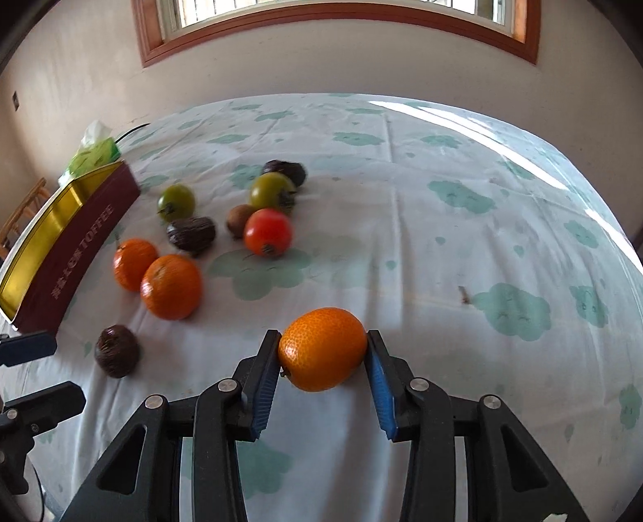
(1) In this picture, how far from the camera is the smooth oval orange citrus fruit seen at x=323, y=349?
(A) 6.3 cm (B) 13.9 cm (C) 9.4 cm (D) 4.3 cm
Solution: C
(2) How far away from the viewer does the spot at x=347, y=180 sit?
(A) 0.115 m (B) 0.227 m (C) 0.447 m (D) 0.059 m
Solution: B
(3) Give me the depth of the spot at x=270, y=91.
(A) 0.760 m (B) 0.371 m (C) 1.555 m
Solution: A
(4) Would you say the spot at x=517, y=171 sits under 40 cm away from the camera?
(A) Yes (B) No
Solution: A
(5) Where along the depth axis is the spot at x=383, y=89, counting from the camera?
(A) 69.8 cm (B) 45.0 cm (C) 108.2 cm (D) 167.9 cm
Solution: A
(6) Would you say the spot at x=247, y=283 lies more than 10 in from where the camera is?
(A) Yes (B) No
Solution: B
